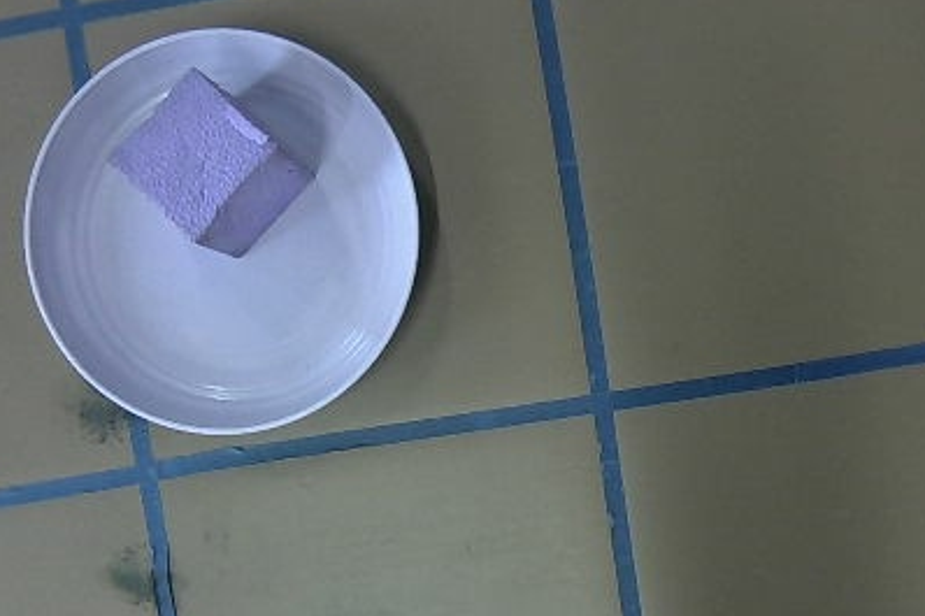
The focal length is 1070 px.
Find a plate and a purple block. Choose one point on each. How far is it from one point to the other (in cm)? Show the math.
Plate: pixel (214, 345), depth: about 55.1 cm
Purple block: pixel (219, 177), depth: about 48.4 cm
Offset in the image plane: about 7.5 cm
Depth offset = 55.1 - 48.4 = 6.7 cm
Distance = sqrt(offset in the image plane^2 + depth offset^2) = sqrt(7.5^2 + 6.7^2) = 10.1 cm
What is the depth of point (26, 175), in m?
0.558
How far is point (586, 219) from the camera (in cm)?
53.9
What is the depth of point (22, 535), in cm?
56.7
